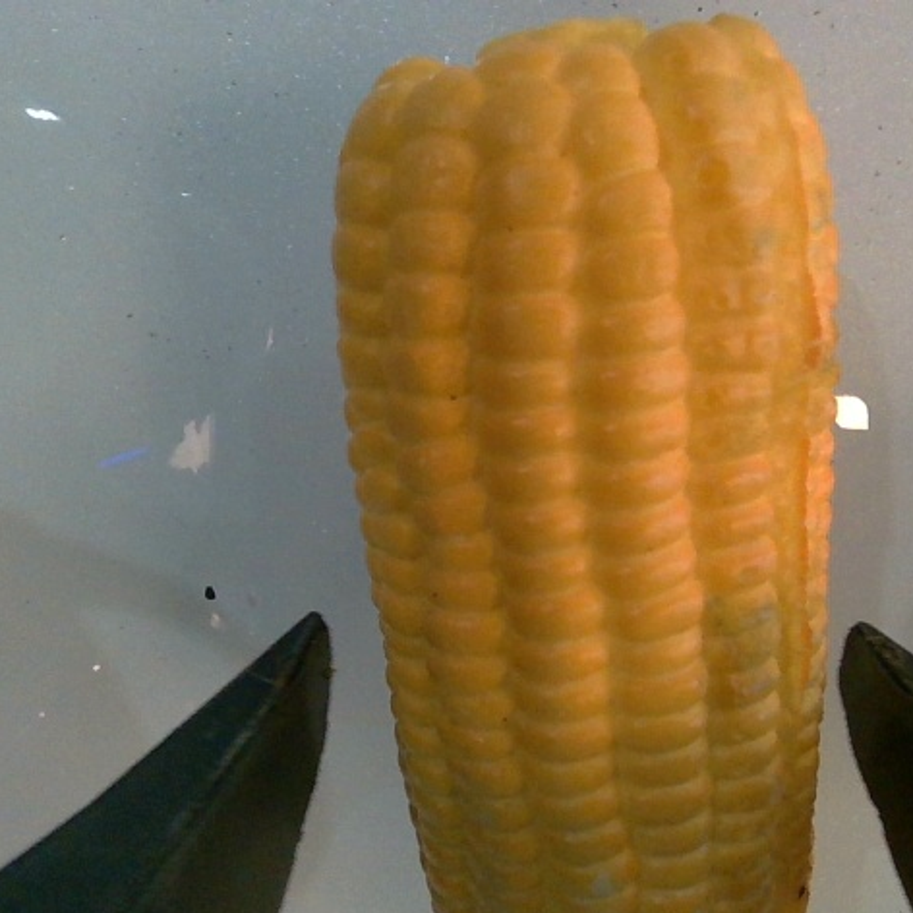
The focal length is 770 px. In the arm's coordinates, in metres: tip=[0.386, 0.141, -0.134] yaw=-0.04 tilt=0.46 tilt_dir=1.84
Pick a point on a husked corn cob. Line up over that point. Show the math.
Husked corn cob: pixel (590, 484)
Spot straight below the gripper: (582, 646)
Offset right in the picture ≈ 0.002 m
Offset up in the picture ≈ 0.025 m
Picture right, in the arm's axes = (cos(yaw), sin(yaw)) = (cos(-0.04), sin(-0.04)) = (0.999, -0.040)
Picture up, in the arm's axes = (-sin(yaw), cos(yaw)) = (0.040, 0.999)
Move = offset right × picture right + offset up × picture up = 0.002 × (0.999, -0.040) + 0.025 × (0.040, 0.999) = (0.003, 0.025) m
Goal = tip + move = (0.386, 0.141) + (0.003, 0.025) = (0.389, 0.166) m
Distance to move = √(0.003² + 0.025²) = 0.025 m
Lined up already (within 0.02 m)? 0.025 ≥ 0.02, so no
